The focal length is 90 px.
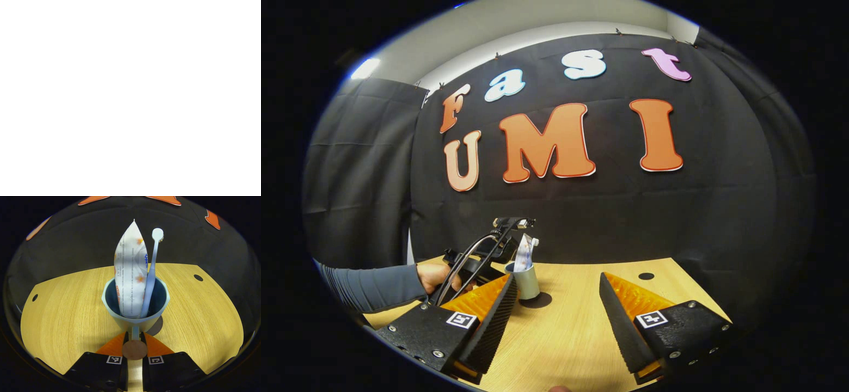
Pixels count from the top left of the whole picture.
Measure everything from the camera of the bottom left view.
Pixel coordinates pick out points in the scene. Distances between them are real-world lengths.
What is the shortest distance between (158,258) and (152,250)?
5.9 centimetres

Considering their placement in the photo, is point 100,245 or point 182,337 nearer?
point 182,337

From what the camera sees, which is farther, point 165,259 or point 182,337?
point 165,259

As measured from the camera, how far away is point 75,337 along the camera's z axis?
15.2 centimetres

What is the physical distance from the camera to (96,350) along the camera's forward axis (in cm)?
13.6

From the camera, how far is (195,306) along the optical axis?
20.7 cm

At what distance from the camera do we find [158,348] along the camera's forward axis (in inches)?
3.05

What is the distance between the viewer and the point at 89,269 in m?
0.350

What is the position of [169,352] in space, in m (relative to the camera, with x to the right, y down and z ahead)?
(0.042, 0.072, 0.067)

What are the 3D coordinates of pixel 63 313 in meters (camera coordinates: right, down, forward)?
(-0.201, 0.065, 0.195)

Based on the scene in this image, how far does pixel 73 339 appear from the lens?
0.147 meters

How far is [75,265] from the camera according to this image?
1.012ft

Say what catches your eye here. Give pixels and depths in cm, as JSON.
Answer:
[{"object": "cup", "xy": [135, 322], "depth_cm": 9.2}]

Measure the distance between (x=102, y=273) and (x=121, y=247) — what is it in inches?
10.65

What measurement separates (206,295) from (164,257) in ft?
0.871

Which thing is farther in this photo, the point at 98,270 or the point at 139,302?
the point at 98,270

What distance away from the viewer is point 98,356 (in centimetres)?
5.9

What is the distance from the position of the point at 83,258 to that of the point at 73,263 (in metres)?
0.057
